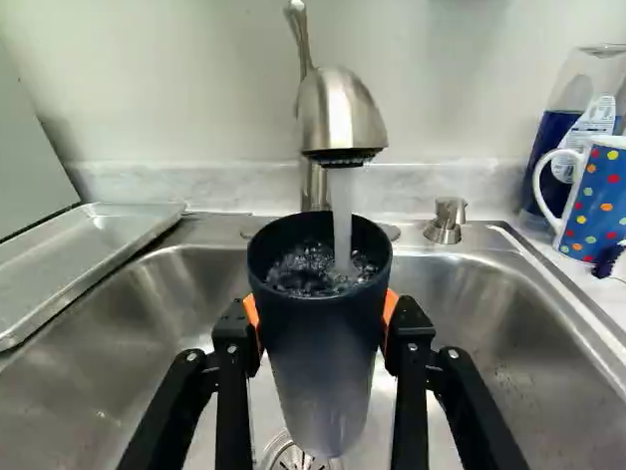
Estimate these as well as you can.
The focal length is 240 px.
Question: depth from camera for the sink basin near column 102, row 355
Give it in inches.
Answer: 12.3in

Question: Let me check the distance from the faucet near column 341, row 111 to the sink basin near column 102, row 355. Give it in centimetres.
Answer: 41.4cm

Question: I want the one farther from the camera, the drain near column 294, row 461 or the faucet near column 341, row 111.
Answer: the drain

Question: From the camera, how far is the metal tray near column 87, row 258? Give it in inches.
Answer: 14.5in

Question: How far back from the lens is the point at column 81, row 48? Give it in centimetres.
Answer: 40.7cm

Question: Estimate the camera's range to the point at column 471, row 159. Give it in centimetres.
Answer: 39.4cm

